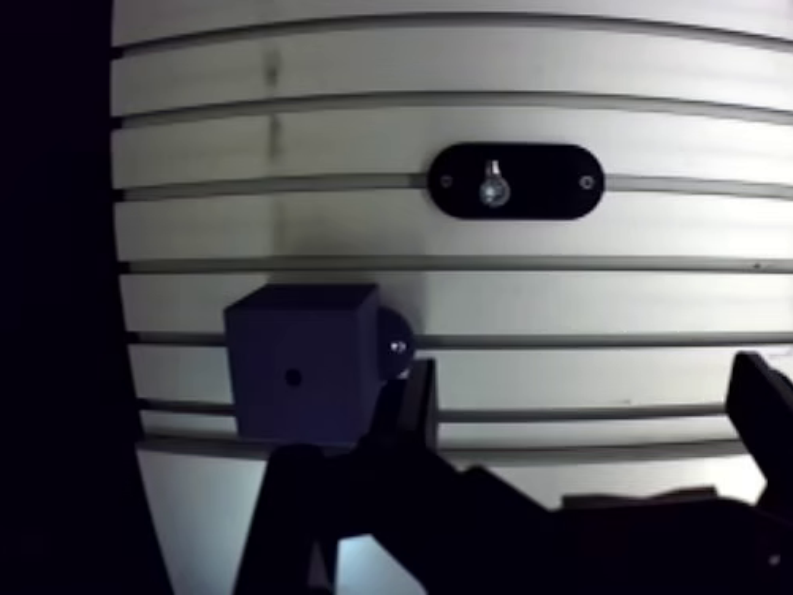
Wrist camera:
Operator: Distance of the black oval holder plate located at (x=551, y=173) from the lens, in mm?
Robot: 351 millimeters
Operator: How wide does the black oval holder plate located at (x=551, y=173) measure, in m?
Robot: 0.044 meters
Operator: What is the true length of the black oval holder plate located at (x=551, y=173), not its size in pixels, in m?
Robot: 0.104 meters
